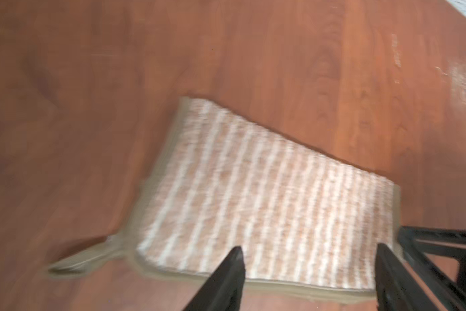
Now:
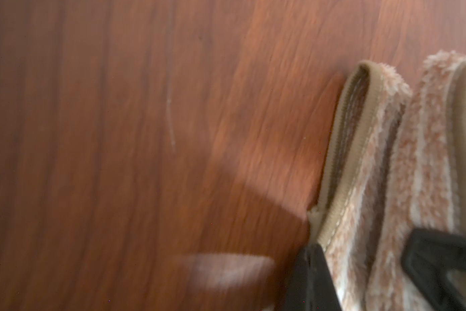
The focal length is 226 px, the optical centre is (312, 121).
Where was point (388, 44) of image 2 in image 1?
[349, 128]
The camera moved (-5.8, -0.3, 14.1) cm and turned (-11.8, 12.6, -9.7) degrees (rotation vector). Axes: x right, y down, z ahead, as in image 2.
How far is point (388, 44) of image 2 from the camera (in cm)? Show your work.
Same point in image 1: (349, 128)
Lens distortion: small, but non-square pixels can throw off triangulation
Depth by eye ≈ 13.2 cm
